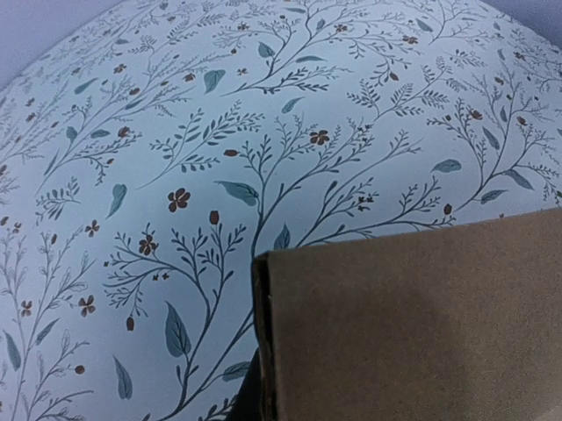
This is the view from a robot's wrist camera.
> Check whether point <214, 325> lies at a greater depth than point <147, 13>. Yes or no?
No.
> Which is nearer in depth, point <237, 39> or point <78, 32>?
Going with point <237, 39>.
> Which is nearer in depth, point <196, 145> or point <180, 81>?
That would be point <196, 145>.
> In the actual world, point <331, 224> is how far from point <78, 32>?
49.2 centimeters or so.
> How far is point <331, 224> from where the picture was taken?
That's 17.3 centimeters.
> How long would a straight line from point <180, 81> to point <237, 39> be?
Approximately 7.8 centimeters.
